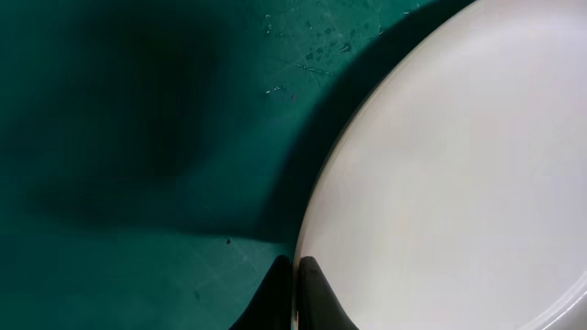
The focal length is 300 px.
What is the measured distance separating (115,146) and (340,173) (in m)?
0.070

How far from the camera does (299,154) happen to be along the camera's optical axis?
3.89 inches

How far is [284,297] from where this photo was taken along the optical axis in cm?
6.8

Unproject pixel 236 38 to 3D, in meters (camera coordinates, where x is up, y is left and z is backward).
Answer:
(0.036, 0.017, -0.084)

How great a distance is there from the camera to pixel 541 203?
0.410 ft

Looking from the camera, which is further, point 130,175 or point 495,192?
point 495,192

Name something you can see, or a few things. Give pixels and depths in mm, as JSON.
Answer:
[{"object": "tray floor", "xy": [138, 137], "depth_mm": 87}]

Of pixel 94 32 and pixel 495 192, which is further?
pixel 495 192

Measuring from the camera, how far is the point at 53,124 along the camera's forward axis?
8.1 cm

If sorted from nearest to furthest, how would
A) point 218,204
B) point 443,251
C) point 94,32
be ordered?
point 94,32
point 218,204
point 443,251

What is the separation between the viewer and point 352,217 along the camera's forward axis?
0.346 ft

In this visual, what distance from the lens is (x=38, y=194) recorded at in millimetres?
86

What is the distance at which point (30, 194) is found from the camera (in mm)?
85

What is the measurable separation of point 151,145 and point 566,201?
16.7 centimetres

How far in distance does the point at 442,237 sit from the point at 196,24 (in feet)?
0.378

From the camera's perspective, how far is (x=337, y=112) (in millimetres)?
97

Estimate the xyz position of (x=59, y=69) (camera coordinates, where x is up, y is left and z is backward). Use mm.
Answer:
(25, 62, -77)
